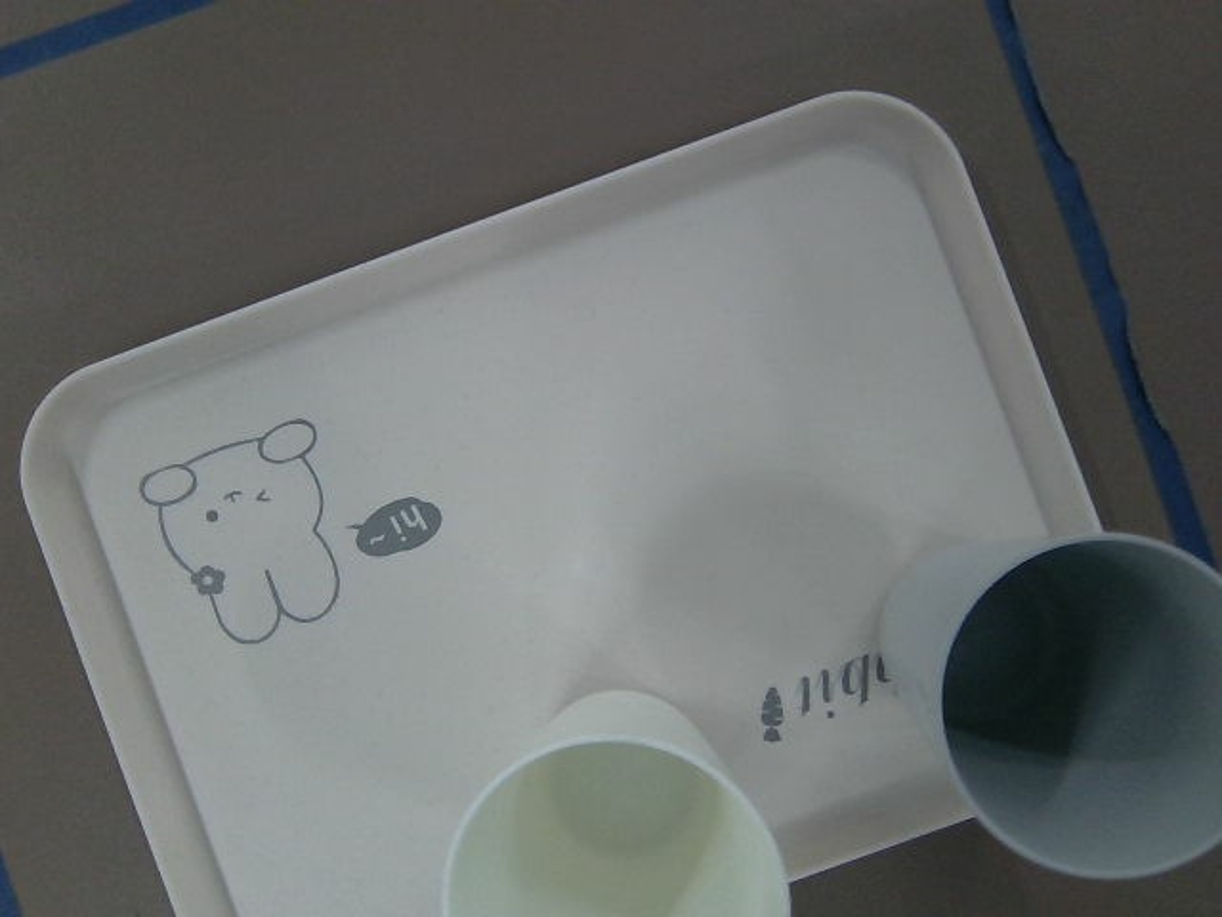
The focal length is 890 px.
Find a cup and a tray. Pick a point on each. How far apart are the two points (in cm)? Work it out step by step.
Cup: at (621, 820), depth: about 27.7 cm
Tray: at (634, 430), depth: about 28.2 cm
Difference in the image plane: about 12.2 cm
Depth difference = 28.2 - 27.7 = 0.5 cm
Distance = sqrt(difference in the image plane^2 + depth difference^2) = sqrt(12.2^2 + 0.5^2) = 12.2 cm
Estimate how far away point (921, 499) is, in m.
0.280
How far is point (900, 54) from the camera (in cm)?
28.3
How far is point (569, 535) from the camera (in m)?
0.282
